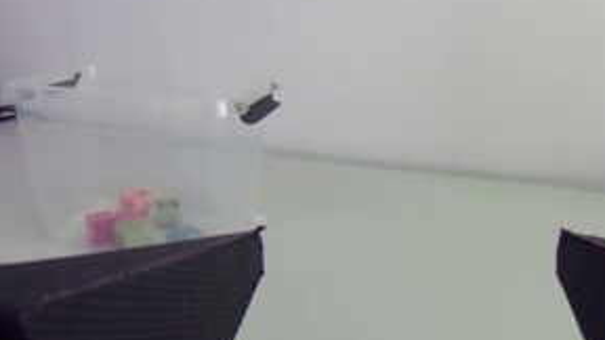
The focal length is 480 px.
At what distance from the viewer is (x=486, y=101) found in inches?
29.12

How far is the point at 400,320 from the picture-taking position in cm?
40.0

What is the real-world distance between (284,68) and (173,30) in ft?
0.81

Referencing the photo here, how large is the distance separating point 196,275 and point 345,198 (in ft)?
1.97

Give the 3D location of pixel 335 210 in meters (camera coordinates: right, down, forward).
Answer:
(0.042, 0.054, 0.629)

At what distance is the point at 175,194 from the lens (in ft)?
1.46

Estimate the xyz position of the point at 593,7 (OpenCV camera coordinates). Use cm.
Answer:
(46.0, -26.1, 63.2)

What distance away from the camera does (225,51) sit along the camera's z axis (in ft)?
2.82

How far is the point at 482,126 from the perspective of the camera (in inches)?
29.74

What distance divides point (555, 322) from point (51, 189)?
0.53 m

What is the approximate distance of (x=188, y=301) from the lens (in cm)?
7.9

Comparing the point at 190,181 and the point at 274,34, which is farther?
the point at 274,34

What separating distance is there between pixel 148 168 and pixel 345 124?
45.6 cm

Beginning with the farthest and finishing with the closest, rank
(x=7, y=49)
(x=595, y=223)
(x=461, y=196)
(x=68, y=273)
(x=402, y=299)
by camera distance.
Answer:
(x=7, y=49) > (x=461, y=196) > (x=595, y=223) > (x=402, y=299) > (x=68, y=273)

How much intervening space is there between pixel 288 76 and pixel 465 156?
338mm

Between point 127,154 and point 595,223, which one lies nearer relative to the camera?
point 127,154

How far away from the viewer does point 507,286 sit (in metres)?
0.44

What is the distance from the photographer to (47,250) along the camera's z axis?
485 millimetres

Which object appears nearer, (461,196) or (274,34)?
(461,196)

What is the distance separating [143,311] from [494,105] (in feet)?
2.50

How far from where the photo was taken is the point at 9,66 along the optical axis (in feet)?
3.53

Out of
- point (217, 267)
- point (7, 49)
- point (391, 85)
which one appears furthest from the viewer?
point (7, 49)

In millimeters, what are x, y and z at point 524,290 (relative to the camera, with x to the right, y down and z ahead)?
(214, 126, 429)
